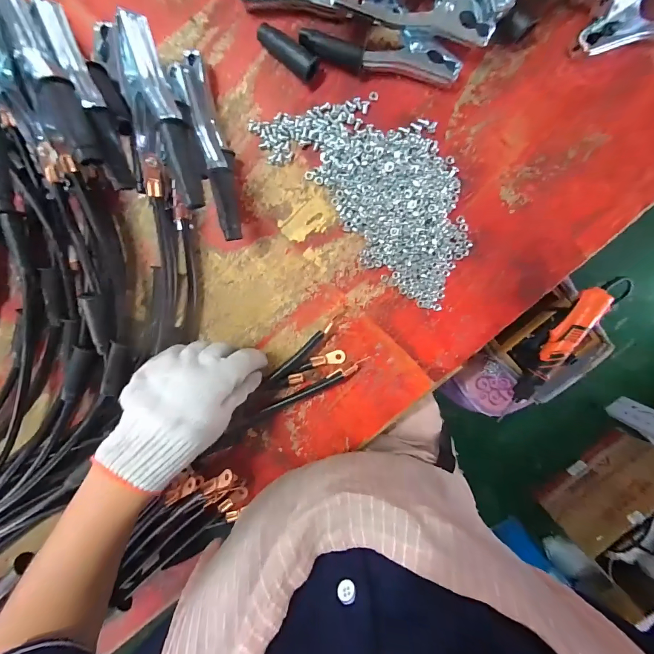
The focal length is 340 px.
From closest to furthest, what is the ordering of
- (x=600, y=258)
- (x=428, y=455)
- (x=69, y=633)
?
1. (x=69, y=633)
2. (x=428, y=455)
3. (x=600, y=258)

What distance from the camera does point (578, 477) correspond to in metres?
1.185

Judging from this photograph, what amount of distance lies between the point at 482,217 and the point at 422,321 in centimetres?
12.2

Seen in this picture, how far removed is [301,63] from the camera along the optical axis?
11.95 inches

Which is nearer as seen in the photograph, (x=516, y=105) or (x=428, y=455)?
(x=516, y=105)

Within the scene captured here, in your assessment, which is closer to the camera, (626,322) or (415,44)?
(415,44)

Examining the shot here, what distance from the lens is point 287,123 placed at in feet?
1.067

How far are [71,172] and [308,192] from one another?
21.3cm

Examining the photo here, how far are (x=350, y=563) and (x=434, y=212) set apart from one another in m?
0.299

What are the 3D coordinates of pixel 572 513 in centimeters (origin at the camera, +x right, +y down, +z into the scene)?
(82.4, 62.7, 117.4)

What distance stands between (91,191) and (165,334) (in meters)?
0.151

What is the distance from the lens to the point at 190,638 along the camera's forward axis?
195 mm

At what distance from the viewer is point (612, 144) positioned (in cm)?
33.7

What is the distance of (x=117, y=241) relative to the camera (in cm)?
33.8

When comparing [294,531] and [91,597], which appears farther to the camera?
[91,597]

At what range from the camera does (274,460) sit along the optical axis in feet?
1.306

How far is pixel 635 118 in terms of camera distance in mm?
335

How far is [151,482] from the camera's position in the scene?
255 millimetres

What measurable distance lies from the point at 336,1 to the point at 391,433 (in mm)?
471

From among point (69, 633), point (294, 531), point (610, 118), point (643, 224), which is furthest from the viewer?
point (643, 224)

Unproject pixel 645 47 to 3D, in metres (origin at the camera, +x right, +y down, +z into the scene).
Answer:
(0.299, -0.264, 0.320)

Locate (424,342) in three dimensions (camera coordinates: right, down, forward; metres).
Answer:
(0.105, 0.017, 0.371)

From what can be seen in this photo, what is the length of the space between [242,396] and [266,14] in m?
0.362
